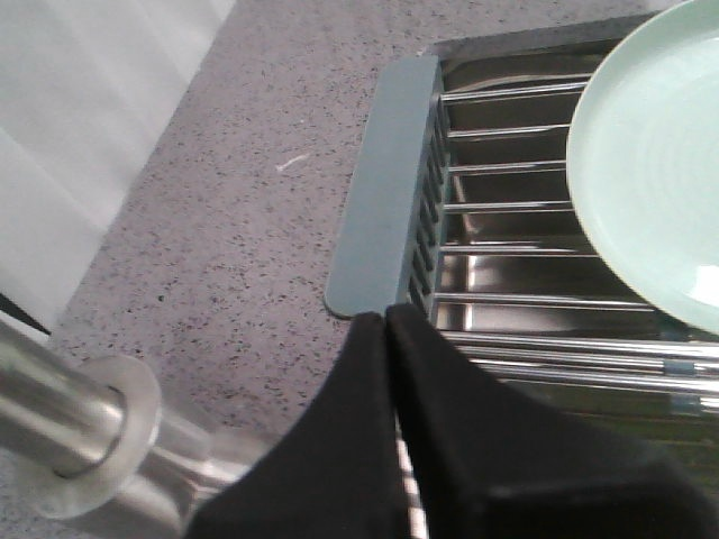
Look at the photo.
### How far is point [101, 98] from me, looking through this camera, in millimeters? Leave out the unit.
369

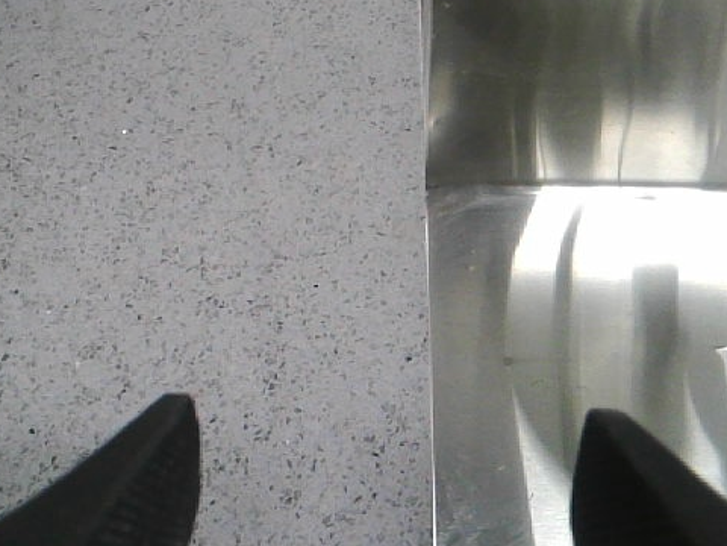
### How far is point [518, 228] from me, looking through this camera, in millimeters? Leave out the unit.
546

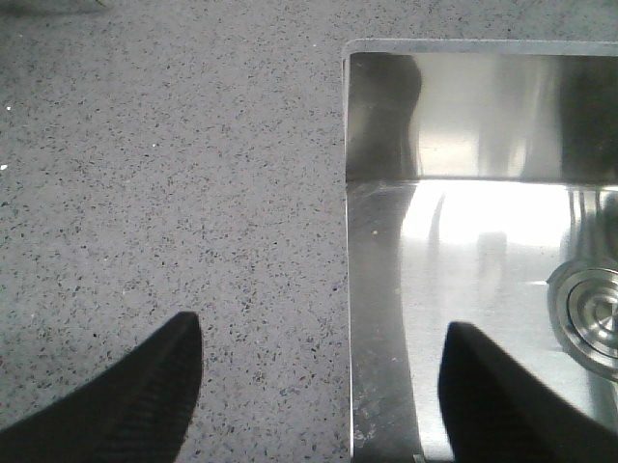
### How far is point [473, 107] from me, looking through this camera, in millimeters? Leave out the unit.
460

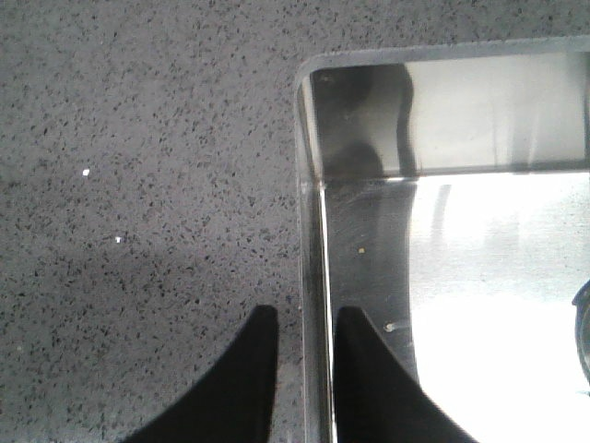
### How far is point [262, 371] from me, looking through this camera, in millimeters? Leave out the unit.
84

